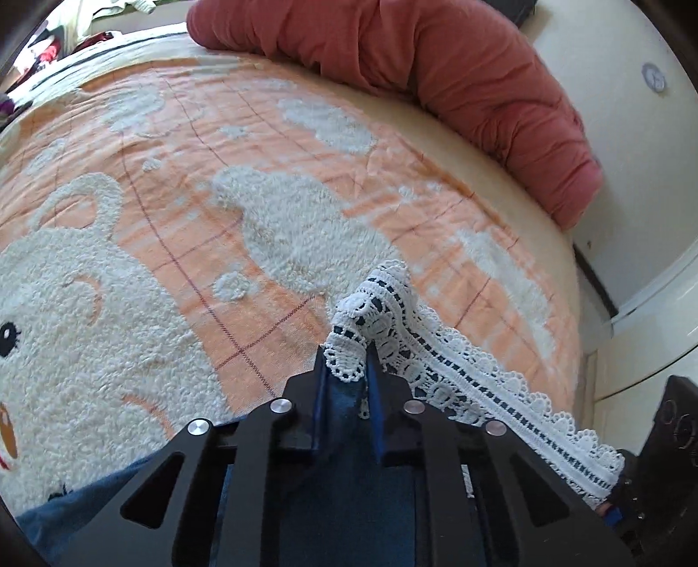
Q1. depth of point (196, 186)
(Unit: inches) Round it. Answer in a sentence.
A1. The camera is 7 inches from point (196, 186).

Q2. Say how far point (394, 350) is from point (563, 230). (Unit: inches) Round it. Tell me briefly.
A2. 21 inches or so.

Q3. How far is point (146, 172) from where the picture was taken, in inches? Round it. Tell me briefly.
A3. Approximately 6 inches.

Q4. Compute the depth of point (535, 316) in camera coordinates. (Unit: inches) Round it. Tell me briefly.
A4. 8 inches.

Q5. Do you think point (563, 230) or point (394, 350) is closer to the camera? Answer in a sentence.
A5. I'd say point (394, 350).

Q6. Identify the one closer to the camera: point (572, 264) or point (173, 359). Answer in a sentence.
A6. Point (173, 359) is nearer.

